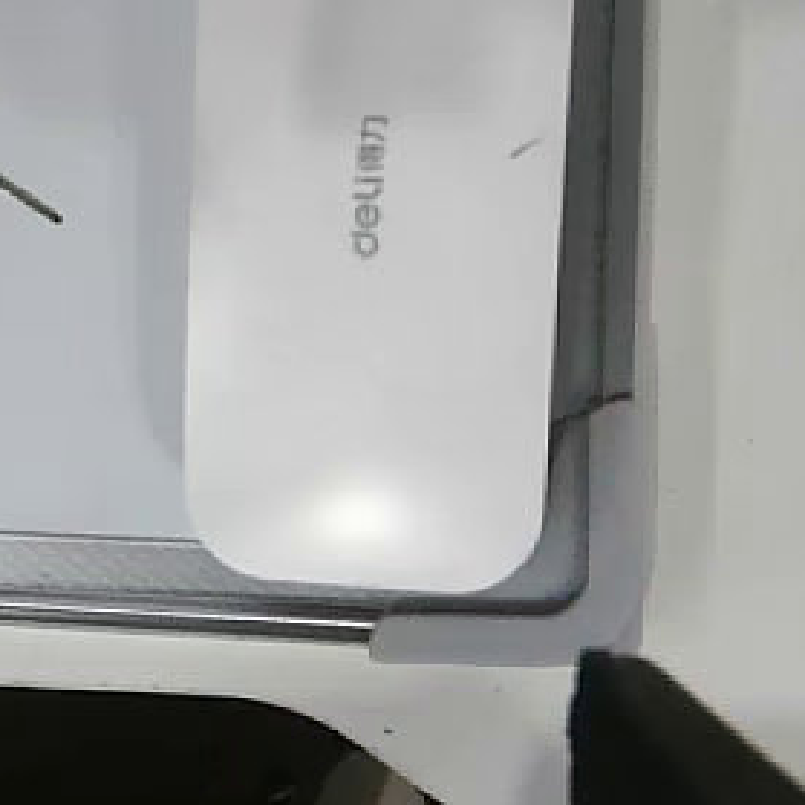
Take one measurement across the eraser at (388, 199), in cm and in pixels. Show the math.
Physical span ≈ 5.9 cm
Edges: (195, 189), (561, 209)
Span in pixels = √((561 - 195)² + (209 - 189)²) = 367 px
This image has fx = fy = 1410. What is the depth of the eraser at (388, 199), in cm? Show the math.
Distance from the camera = focal length × physical span / span in pixels = 1410 × 5.9 / 367 = 22.7 cm
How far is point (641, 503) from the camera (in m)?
0.252
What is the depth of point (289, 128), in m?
0.231
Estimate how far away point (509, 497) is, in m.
0.233
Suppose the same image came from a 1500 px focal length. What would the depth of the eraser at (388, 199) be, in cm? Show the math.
Distance from the camera = focal length × physical span / span in pixels = 1500 × 5.9 / 367 = 24.1 cm
